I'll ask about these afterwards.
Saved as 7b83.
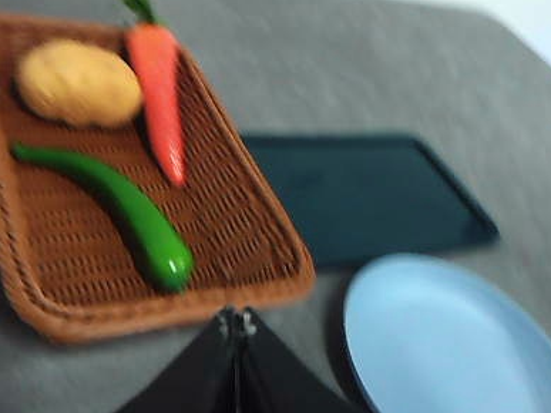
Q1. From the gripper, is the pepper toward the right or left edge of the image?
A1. Left.

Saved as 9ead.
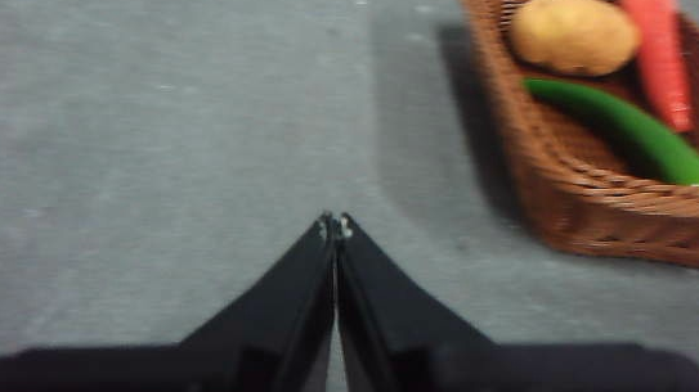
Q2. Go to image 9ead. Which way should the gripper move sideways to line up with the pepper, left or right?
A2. Right.

